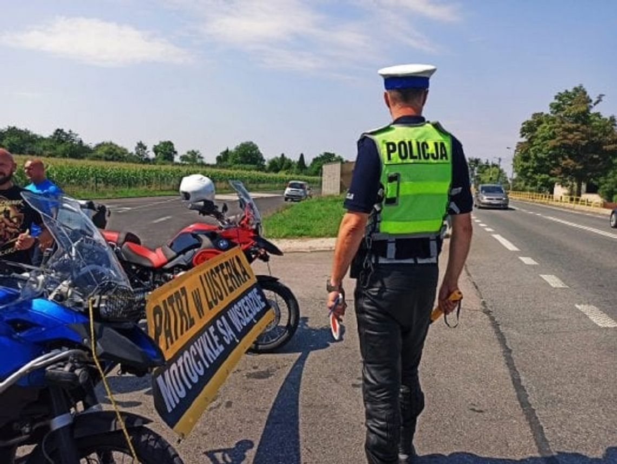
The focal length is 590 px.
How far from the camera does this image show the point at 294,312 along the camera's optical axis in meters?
5.64

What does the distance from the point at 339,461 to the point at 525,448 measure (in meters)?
1.16

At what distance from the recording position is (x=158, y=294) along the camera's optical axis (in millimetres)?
2814

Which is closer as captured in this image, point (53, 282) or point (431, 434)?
point (53, 282)

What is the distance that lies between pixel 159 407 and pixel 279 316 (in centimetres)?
313

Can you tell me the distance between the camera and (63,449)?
2.25 meters

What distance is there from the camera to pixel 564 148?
208 feet

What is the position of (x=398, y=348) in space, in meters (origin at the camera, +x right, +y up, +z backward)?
(0.45, -0.58, -2.98)

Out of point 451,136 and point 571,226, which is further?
point 571,226

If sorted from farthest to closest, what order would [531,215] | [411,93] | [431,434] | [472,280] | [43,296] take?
[531,215] → [472,280] → [431,434] → [411,93] → [43,296]

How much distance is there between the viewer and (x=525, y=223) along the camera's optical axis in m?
23.2

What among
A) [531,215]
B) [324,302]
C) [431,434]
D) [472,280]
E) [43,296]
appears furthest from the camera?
[531,215]

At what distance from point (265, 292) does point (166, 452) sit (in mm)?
3369

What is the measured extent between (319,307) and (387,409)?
4449 millimetres

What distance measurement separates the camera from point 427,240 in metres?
2.99

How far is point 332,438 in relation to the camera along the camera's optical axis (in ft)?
12.2

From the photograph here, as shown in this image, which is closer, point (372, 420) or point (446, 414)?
point (372, 420)

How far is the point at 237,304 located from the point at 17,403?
1.92 meters

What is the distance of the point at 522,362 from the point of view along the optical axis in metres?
5.26

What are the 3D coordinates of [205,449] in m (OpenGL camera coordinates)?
(-0.62, -1.31, -3.57)

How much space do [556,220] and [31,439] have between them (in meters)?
25.8

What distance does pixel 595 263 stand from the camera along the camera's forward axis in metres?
11.5

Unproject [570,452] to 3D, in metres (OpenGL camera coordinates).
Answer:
(1.57, -1.33, -3.56)
